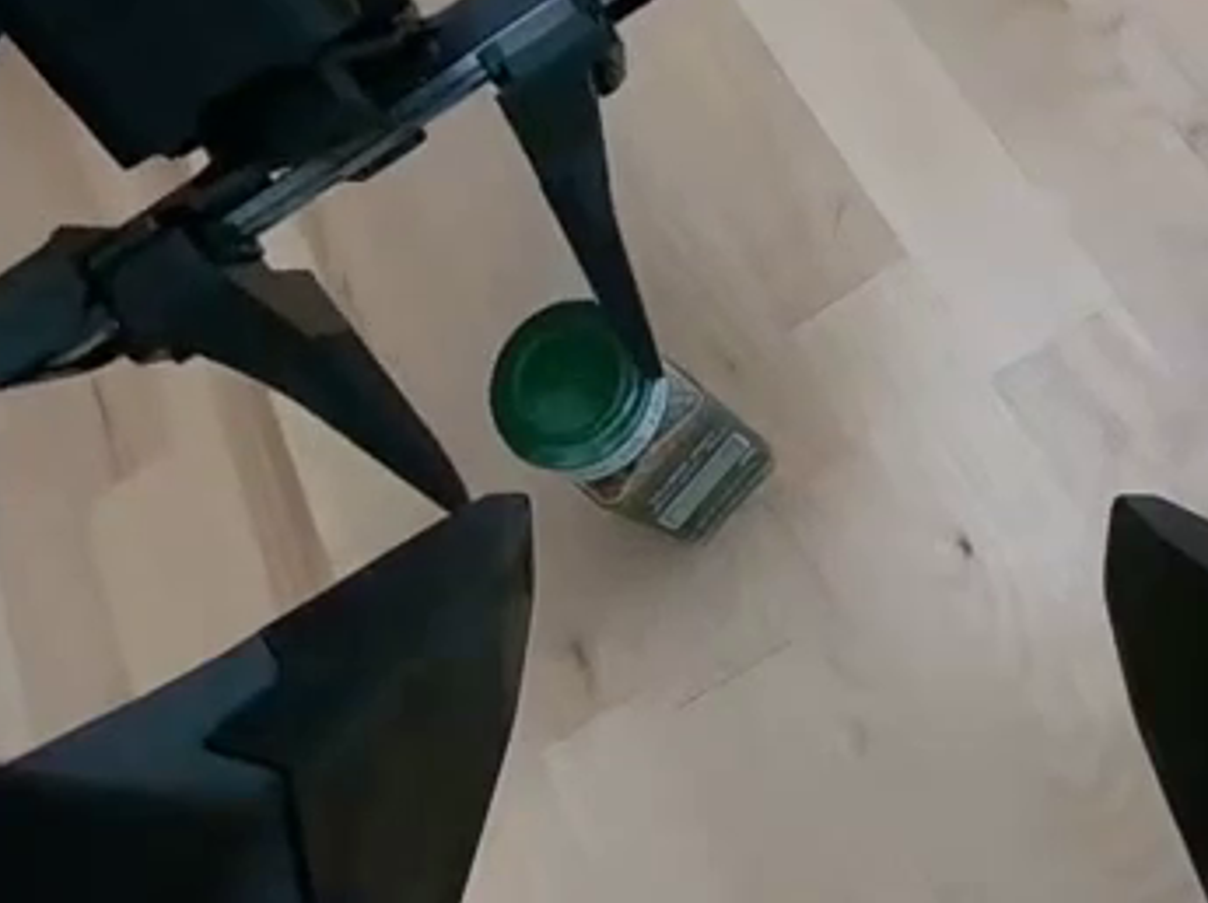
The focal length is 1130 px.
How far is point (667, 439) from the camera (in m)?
0.299
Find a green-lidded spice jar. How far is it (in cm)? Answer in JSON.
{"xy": [642, 439], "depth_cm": 28.3}
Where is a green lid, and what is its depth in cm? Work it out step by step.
Position in the image: (572, 390)
Opposite edges: (518, 332), (623, 463)
Size in the image = √((623 - 518)² + (463 - 332)²) = 168 px
Real size ≈ 4.4 cm
Depth = focal length × real size / size in the image = 1130 × 4.4 / 168 = 29.6 cm
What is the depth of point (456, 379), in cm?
42.0
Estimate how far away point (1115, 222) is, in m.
0.363
